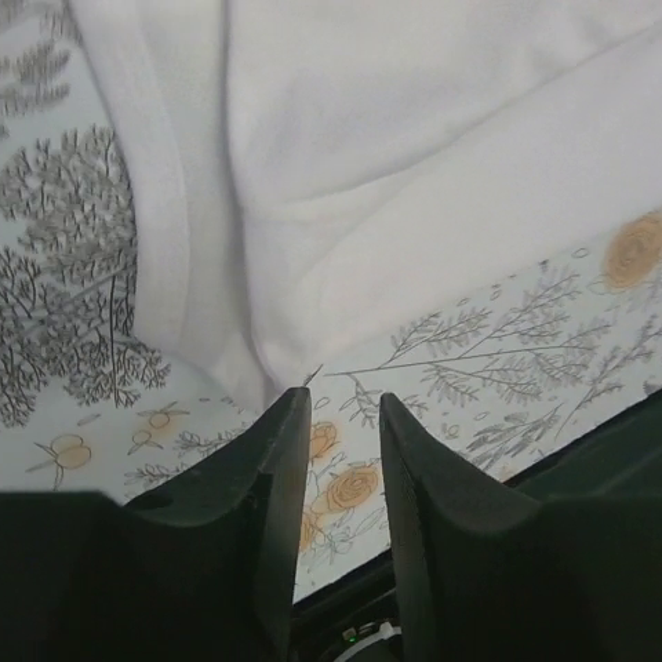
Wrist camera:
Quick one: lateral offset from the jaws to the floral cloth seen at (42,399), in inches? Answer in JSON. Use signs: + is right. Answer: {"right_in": -3.7}
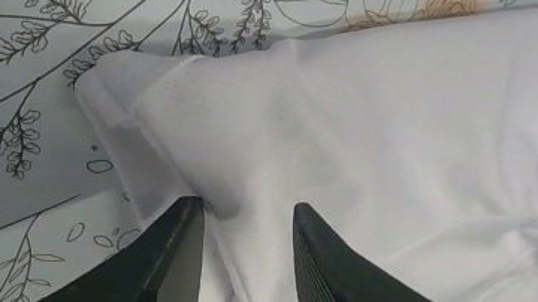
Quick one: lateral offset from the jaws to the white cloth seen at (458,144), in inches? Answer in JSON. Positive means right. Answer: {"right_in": 3.2}
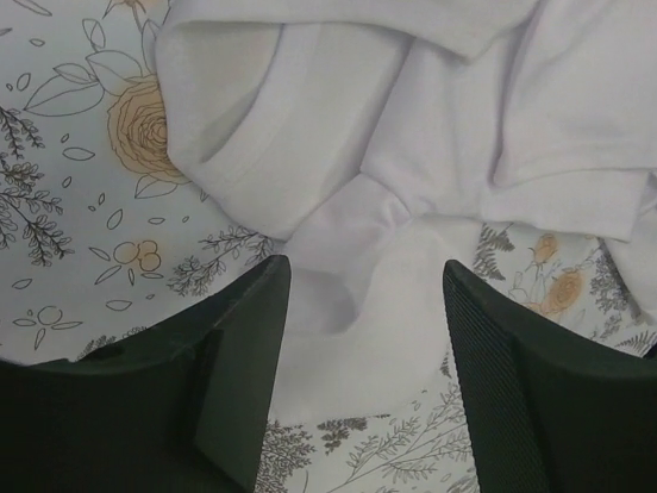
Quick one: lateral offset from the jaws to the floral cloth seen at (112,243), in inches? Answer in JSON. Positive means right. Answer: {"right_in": -3.9}
